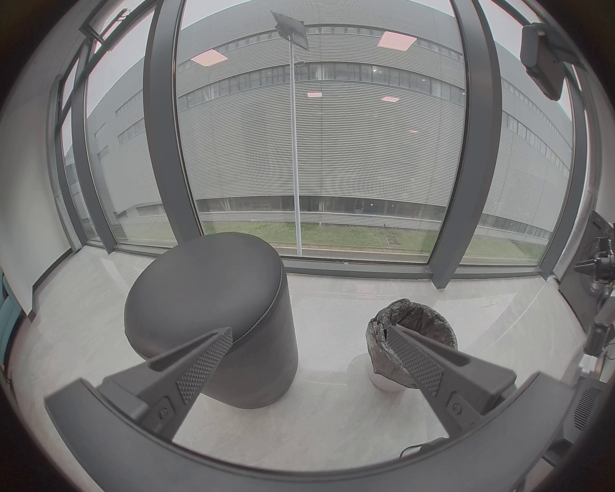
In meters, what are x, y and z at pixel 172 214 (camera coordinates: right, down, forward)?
(-0.694, -0.164, 0.697)

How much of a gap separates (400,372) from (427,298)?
610mm

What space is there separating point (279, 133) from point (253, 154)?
0.150 metres

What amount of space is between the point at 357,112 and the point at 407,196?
42.9 cm

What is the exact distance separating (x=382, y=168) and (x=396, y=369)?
28.16 inches

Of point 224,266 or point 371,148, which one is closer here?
point 224,266

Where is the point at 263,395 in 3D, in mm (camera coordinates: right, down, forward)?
(-97, 323, 279)

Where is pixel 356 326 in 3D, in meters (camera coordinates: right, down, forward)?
(0.195, 0.325, 0.626)

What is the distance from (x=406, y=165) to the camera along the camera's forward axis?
2.014 ft

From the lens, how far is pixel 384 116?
1.722 ft

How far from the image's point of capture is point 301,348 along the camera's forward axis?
0.554 meters

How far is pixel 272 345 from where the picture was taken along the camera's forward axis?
9.16 inches

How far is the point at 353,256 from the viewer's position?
35.19 inches

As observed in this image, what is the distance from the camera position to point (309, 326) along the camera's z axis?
634 mm

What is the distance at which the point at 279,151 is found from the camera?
652 millimetres

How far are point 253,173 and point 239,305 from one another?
680 mm

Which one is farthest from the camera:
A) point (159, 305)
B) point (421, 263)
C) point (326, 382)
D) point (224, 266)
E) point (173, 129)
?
point (421, 263)

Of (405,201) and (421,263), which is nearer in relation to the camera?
(405,201)

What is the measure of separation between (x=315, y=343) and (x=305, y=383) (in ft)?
0.505

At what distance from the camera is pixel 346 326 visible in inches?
24.71

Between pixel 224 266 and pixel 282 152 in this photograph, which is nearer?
pixel 224 266

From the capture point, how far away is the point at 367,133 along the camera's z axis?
0.572 metres

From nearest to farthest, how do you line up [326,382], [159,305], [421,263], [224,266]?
[159,305]
[224,266]
[326,382]
[421,263]
